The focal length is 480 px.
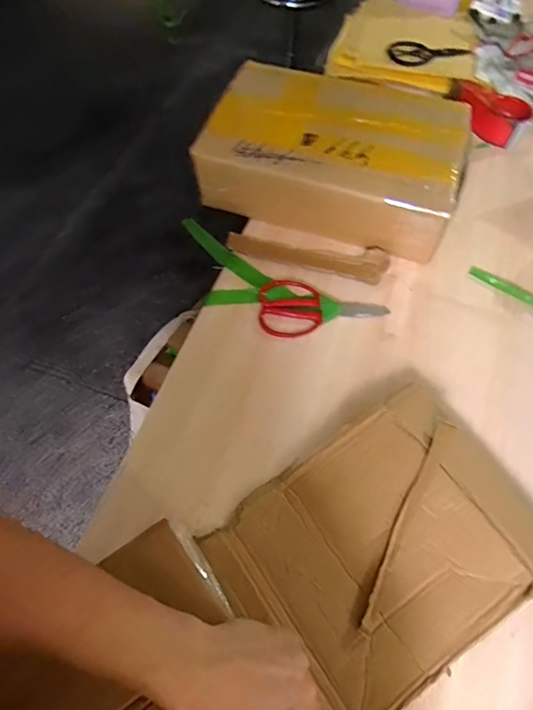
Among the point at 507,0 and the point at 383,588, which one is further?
the point at 507,0

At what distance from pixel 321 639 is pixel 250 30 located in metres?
2.032

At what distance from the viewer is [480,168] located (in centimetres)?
84.4

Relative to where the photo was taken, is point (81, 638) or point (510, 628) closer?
point (81, 638)

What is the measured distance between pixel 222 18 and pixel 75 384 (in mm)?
1497

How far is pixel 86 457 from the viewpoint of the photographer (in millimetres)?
1397

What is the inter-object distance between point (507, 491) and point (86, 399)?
122.7cm

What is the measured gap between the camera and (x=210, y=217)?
1711mm

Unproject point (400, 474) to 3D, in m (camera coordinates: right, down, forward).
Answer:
(0.156, 0.139, 0.562)

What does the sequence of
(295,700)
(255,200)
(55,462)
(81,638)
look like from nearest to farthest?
1. (81,638)
2. (295,700)
3. (255,200)
4. (55,462)

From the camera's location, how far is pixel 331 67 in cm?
100.0

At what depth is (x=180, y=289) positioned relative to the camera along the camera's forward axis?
1.700 m

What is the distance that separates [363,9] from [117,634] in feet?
3.931

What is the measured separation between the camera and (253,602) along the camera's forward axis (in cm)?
52.4

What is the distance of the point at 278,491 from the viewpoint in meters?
0.569

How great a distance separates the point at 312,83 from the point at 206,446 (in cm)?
64.7

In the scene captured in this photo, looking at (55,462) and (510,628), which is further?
(55,462)

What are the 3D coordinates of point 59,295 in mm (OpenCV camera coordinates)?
(-714, -206, 1669)

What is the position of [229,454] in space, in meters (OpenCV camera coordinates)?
(-0.045, 0.121, 0.588)

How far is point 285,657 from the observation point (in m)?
0.360

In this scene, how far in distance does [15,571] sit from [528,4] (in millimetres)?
1580

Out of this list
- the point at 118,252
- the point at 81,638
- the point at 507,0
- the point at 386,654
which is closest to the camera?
the point at 81,638

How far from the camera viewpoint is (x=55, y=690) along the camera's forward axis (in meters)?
0.356
